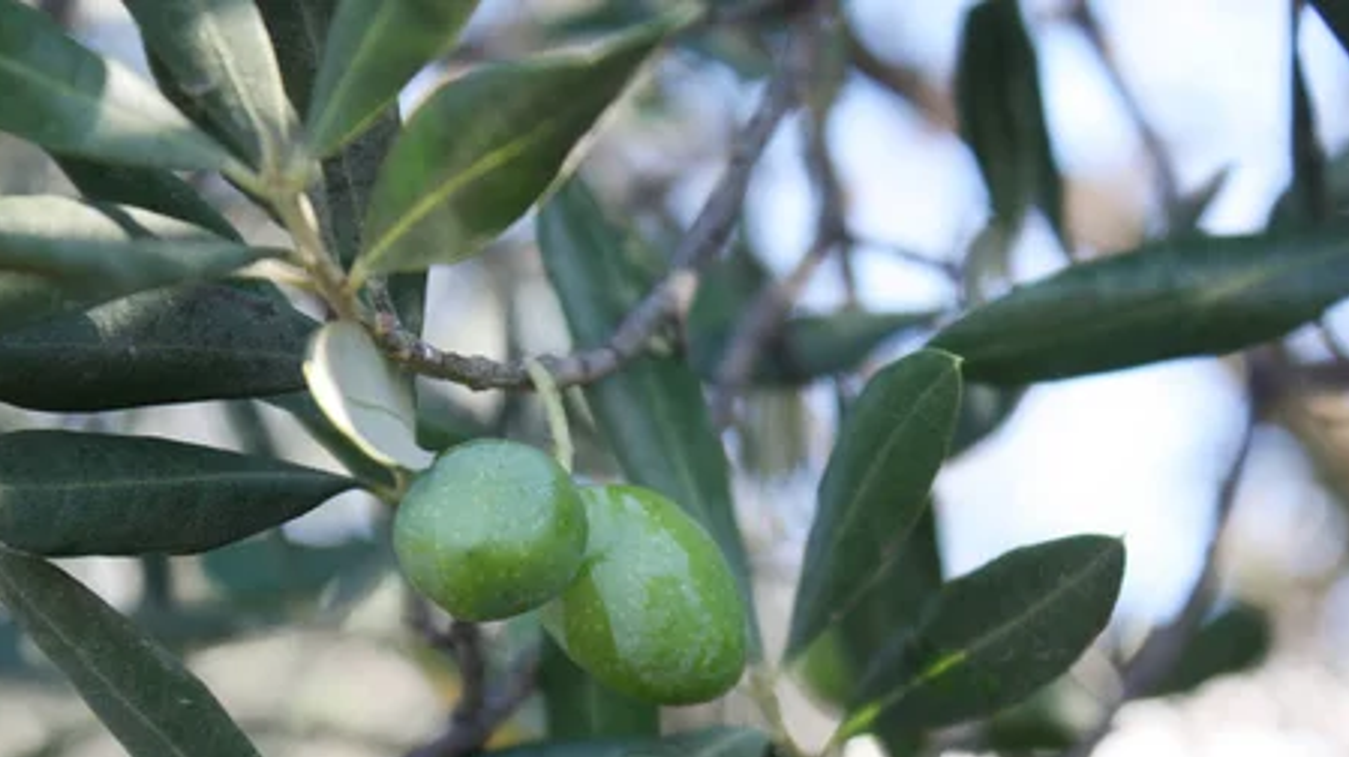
In the real world, the longest dimension of the olive cluster @ (578, 569) is about 0.03 m.
The olive cluster @ (578, 569) lies at roughly 0.25 m from the camera.
